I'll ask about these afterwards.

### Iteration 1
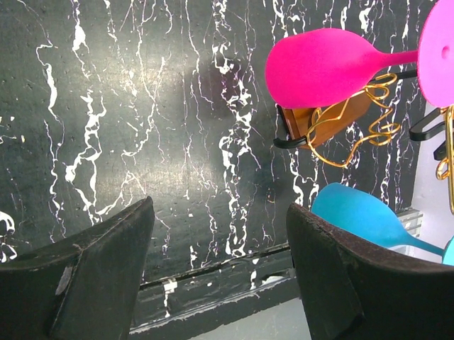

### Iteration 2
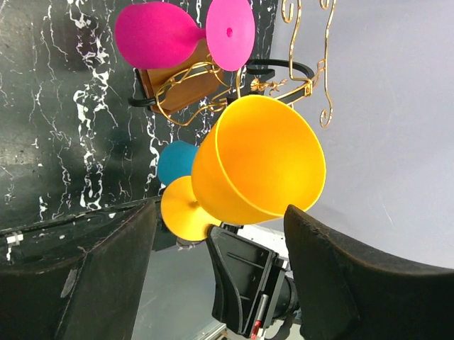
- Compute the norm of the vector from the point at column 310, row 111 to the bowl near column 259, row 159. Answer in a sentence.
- The bowl near column 259, row 159 lies at a distance from the point at column 310, row 111 of about 60.2 centimeters.
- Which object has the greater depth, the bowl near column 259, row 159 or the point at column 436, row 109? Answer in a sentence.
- Looking at the bowl near column 259, row 159 and the point at column 436, row 109, the one further back is the point at column 436, row 109.
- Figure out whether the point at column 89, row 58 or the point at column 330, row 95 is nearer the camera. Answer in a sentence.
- The point at column 330, row 95 and the point at column 89, row 58 differ in depth, and the closer of them is the point at column 89, row 58.
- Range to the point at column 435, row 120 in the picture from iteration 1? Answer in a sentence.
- The estimated depth of the point at column 435, row 120 in the picture from iteration 1 from the camera is 31.5 centimeters.
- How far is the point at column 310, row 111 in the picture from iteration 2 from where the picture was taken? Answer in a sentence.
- The distance from the camera to the point at column 310, row 111 in the picture from iteration 2 comes out to 77.3 centimeters.
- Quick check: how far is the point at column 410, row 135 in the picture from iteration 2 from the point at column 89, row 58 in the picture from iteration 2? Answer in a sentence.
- The point at column 410, row 135 in the picture from iteration 2 and the point at column 89, row 58 in the picture from iteration 2 sit about 67.7 centimeters from each other.
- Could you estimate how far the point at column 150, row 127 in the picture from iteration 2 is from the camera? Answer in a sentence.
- By my estimate, the point at column 150, row 127 in the picture from iteration 2 is 56.1 centimeters from the camera.
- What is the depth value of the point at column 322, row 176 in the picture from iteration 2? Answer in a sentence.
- The z-distance from the camera to the point at column 322, row 176 in the picture from iteration 2 is 18.9 centimeters.
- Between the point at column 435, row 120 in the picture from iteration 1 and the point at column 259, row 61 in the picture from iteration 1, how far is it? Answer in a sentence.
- The Euclidean distance from the point at column 259, row 61 in the picture from iteration 1 to the point at column 435, row 120 in the picture from iteration 1 measures 24.6 centimeters.
